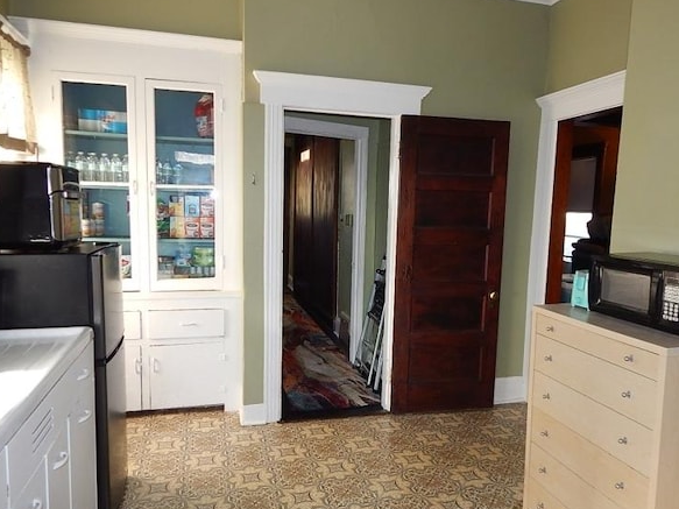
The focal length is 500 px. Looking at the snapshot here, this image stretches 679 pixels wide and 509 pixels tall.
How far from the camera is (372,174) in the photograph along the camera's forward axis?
4.55 metres

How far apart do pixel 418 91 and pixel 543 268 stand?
1.61m

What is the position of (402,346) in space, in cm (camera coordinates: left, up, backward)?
(-44, -65, -347)

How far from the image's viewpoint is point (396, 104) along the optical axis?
3.33 m

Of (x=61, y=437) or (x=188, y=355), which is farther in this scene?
(x=188, y=355)

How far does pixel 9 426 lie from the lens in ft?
4.06

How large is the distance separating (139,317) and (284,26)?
2.10 m

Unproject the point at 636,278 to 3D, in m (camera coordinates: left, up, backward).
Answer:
(-1.14, -0.09, -1.91)

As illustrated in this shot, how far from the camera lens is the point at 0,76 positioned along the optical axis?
2585mm

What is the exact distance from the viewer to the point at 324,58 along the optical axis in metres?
3.20

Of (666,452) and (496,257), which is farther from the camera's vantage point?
(496,257)

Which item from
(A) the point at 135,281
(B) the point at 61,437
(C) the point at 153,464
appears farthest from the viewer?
(A) the point at 135,281

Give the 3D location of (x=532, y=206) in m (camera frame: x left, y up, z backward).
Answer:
(-1.44, 0.36, -3.72)

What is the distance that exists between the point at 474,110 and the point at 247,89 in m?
1.59

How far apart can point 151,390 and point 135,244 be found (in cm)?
100

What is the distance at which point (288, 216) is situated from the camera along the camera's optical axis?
360 inches

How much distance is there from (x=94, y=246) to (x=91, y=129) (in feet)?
4.42

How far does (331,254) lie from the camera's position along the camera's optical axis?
5794 mm

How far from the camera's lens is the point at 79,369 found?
1.87m

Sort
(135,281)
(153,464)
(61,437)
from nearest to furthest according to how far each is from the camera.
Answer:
(61,437)
(153,464)
(135,281)

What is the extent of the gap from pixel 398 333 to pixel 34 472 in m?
2.42

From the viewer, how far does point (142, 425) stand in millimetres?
3243

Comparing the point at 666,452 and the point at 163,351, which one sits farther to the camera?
the point at 163,351
